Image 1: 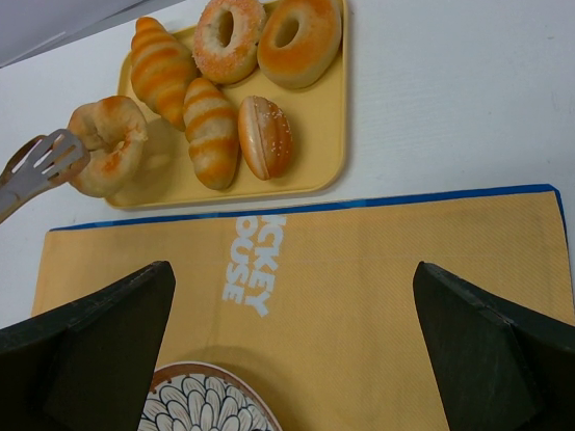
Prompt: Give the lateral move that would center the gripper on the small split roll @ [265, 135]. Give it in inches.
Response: 0.9 inches to the left

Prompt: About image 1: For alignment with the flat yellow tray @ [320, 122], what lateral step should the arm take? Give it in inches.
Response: 1.1 inches to the right

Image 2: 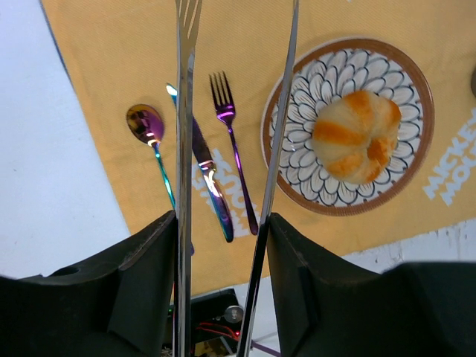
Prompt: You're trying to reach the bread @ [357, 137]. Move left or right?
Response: right

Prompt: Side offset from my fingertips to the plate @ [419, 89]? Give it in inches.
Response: 8.6 inches to the right

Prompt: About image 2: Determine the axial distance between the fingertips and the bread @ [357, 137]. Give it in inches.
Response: 6.2 inches

